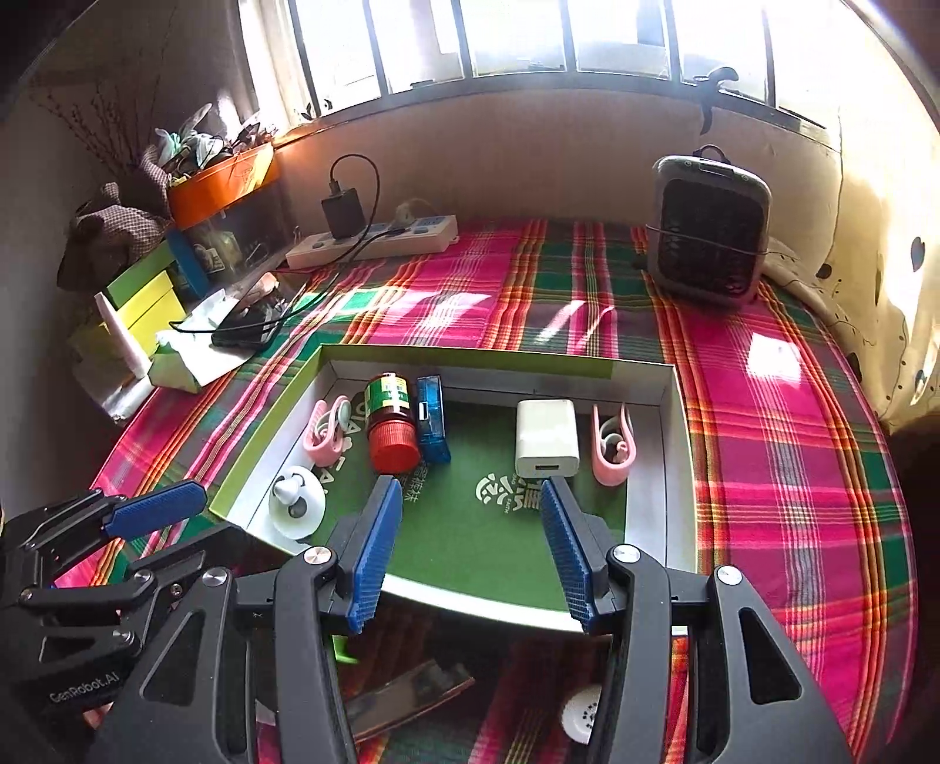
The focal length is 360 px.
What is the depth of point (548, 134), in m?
0.375
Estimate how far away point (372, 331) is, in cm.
31.3
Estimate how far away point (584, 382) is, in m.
0.208
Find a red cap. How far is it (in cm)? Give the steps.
Location: (393, 441)
Opposite edges: (389, 420), (398, 474)
Span in the image = √((398 - 389)² + (474 - 420)²) = 55 px
Physical span ≈ 3.0 cm
Depth = focal length · physical span / span in the image = 360 · 3.0 / 55 = 19.6 cm
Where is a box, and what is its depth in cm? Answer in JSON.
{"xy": [471, 548], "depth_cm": 16.7}
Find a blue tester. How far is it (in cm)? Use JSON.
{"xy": [432, 439], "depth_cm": 19.2}
